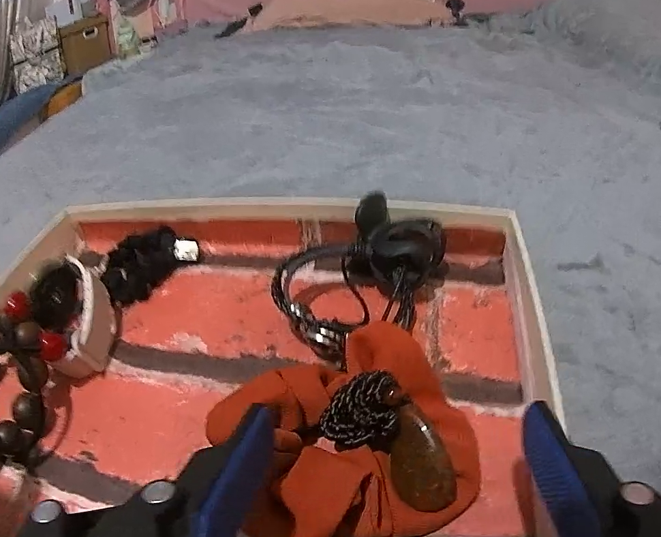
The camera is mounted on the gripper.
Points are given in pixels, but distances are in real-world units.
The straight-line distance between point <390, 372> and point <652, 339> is 162 millimeters.
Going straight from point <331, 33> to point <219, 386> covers 1045 millimeters.
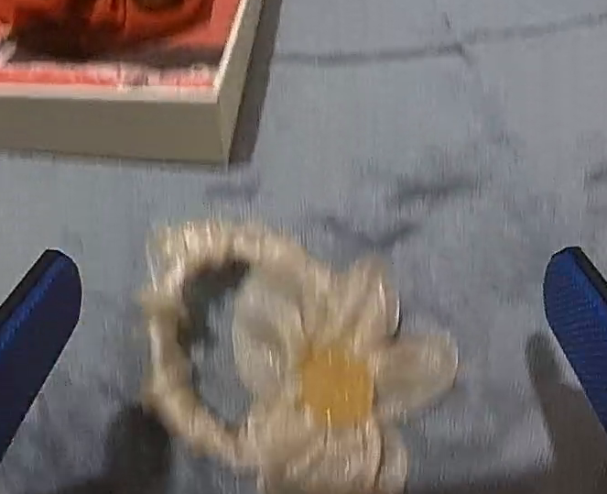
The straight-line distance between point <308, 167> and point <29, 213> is 101 millimeters.
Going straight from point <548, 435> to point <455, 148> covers 108 millimeters.
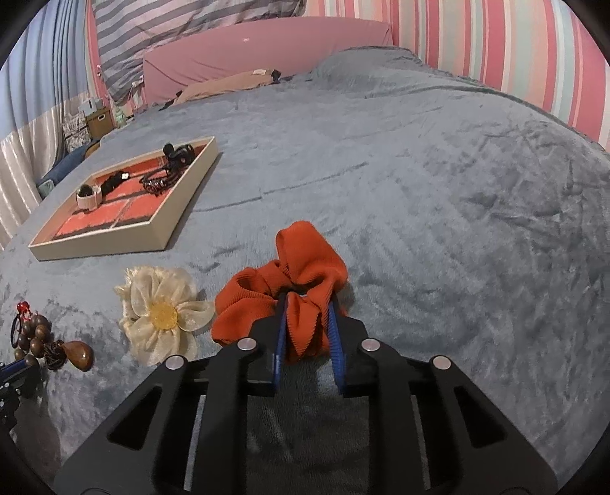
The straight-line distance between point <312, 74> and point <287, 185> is 1420 millimeters.
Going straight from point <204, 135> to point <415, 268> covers 524 millimeters.
